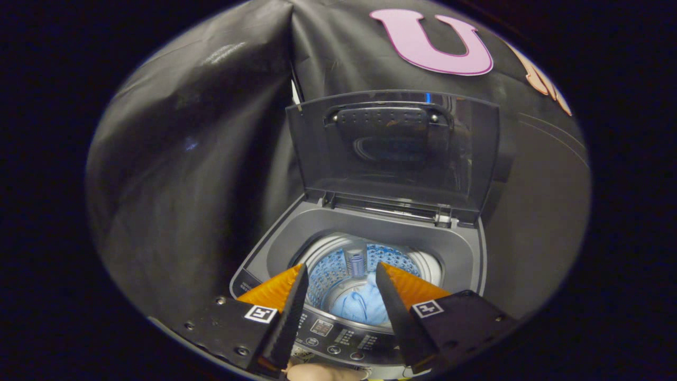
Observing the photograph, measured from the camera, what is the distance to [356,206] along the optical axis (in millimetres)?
336

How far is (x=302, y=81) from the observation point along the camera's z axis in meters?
0.388

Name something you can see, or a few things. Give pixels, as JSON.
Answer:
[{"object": "handle", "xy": [389, 114]}, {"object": "lid", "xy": [393, 159]}, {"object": "pale blue garment", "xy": [359, 305]}, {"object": "drum", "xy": [332, 269]}, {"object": "washing machine", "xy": [465, 253]}]

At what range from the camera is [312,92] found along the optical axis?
1.336 feet

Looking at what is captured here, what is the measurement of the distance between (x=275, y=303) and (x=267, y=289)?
0.020 metres

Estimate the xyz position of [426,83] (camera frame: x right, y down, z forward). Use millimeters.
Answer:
(196, -305, 284)

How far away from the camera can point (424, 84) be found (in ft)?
0.947

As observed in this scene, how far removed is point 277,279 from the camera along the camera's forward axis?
0.114 m

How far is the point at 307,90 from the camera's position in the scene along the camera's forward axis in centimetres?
40.5

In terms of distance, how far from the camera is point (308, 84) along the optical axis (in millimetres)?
391

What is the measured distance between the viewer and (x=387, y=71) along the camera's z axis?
300 mm

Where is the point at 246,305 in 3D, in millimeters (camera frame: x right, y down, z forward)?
(-52, 66, 64)
